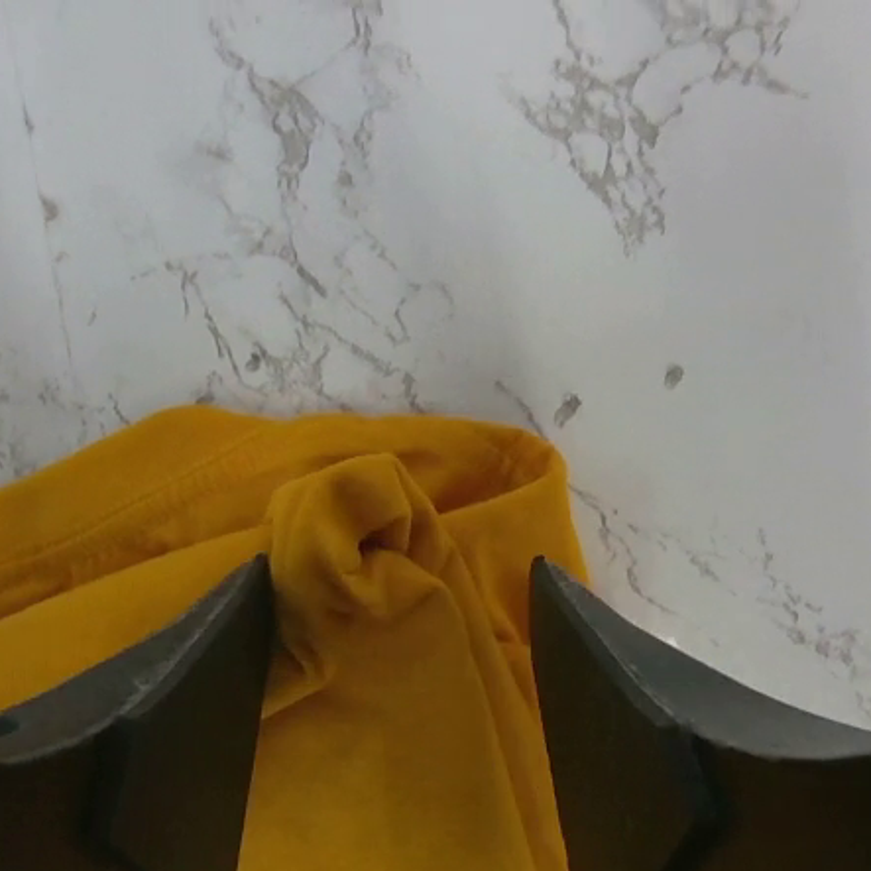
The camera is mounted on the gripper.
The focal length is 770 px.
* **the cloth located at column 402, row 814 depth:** 0.149 m.
